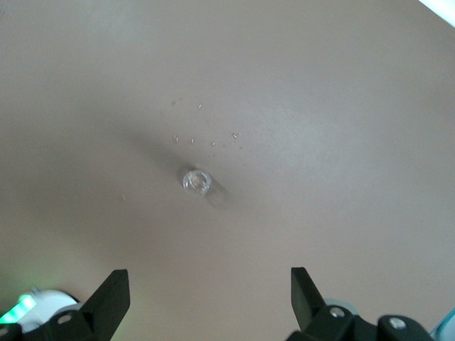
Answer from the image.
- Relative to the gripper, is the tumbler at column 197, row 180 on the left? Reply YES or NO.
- YES
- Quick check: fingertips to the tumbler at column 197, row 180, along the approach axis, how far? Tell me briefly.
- 43.8 cm forward.
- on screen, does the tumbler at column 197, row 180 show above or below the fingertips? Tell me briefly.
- The tumbler at column 197, row 180 appears above the fingertips in the image.
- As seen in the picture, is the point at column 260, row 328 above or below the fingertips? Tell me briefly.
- In the picture, the point at column 260, row 328 is below the fingertips.
